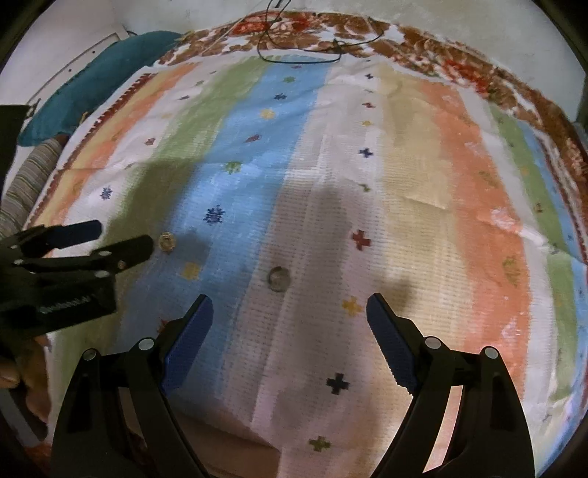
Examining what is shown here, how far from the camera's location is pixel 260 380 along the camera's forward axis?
0.467ft

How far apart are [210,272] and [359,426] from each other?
174 millimetres

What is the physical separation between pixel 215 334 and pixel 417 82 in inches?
21.42

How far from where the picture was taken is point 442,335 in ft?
0.474

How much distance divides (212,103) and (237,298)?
1.042 feet

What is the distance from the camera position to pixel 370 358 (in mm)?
142

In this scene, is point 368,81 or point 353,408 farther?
point 368,81

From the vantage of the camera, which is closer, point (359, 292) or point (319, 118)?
point (359, 292)

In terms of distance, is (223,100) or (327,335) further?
(223,100)

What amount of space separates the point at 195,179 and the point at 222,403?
22.4 centimetres

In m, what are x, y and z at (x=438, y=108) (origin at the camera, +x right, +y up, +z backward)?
(0.259, 0.235, -0.290)

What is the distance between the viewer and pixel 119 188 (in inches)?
9.36

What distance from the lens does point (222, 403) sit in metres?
0.134

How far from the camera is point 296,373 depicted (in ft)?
0.468

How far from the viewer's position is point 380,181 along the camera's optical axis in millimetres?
215

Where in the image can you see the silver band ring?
[278,278]

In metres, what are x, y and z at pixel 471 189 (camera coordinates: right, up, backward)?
(0.218, 0.063, -0.209)

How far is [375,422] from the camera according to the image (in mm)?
118
